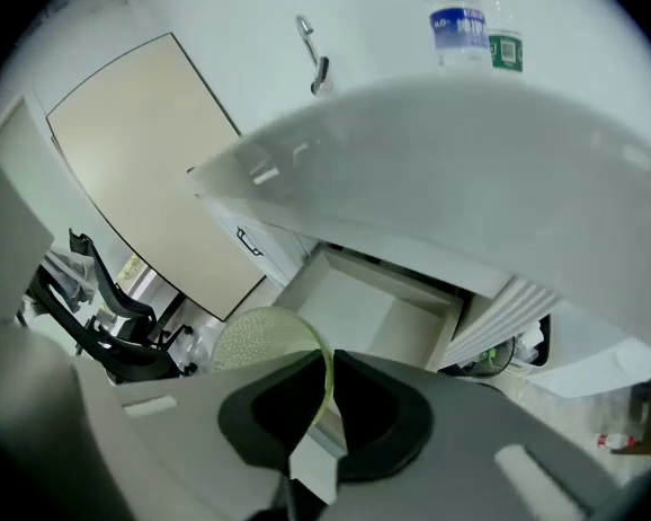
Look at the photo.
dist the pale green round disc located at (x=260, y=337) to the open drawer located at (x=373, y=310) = 21 centimetres
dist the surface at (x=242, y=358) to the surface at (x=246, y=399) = 9 centimetres
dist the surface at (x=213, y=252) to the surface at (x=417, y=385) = 136 centimetres
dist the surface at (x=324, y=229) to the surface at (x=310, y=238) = 13 centimetres
